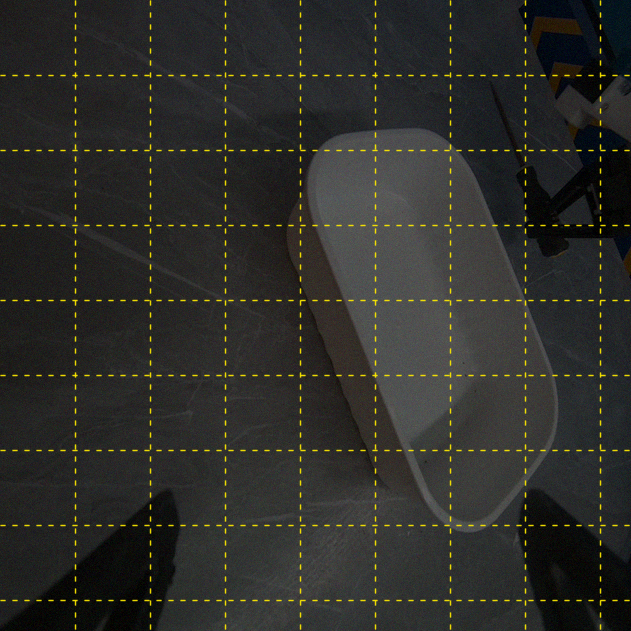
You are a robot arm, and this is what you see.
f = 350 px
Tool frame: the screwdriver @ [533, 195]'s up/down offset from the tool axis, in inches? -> up by 0.8 inches
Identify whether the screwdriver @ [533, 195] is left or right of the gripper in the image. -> right
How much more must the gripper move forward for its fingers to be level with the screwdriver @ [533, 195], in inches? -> 12.8 inches
